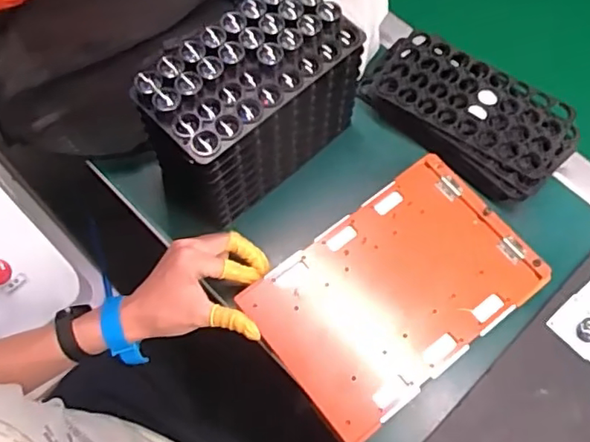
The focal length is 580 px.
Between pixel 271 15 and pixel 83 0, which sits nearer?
pixel 271 15

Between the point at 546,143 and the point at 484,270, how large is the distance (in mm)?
155

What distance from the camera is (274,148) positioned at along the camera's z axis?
0.557 m

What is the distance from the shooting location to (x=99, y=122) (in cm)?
66.6

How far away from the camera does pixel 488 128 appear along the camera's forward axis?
0.597 meters

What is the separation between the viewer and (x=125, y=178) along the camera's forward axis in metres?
0.620

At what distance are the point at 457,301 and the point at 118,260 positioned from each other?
0.634m

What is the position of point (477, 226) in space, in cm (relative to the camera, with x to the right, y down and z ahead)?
(17.5, 0.5, 55.5)

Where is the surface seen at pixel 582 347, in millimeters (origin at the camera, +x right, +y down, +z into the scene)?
(268, 118, 535)

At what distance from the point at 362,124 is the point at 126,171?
0.262m

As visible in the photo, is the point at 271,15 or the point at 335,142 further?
the point at 335,142

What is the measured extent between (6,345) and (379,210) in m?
0.369

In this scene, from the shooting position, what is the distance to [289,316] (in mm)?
522

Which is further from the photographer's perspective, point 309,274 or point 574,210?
point 574,210

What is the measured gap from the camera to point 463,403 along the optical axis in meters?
0.526

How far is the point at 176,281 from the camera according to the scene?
0.530 meters

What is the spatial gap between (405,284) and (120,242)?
609 mm

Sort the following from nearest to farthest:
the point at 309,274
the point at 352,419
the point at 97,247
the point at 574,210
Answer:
the point at 352,419 < the point at 309,274 < the point at 574,210 < the point at 97,247

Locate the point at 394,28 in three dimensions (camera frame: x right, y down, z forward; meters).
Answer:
(0.119, -0.230, 0.699)

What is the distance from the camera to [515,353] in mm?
537

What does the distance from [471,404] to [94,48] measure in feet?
1.775

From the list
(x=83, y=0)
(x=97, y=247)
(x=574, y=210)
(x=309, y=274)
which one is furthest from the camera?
(x=97, y=247)

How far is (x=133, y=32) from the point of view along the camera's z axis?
0.656 meters
